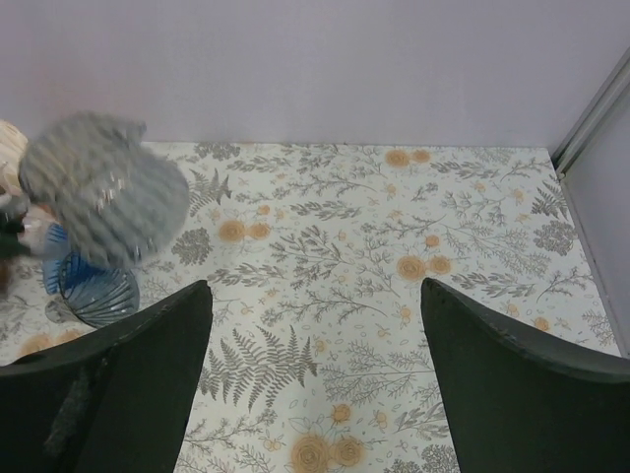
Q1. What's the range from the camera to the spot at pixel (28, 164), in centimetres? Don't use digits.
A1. Twenty-seven centimetres.

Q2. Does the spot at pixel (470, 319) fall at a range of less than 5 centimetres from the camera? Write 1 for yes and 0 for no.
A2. 0

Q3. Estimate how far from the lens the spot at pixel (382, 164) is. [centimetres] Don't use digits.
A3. Sixty-three centimetres.

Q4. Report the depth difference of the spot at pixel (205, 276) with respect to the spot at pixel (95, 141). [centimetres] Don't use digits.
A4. Twenty-six centimetres.

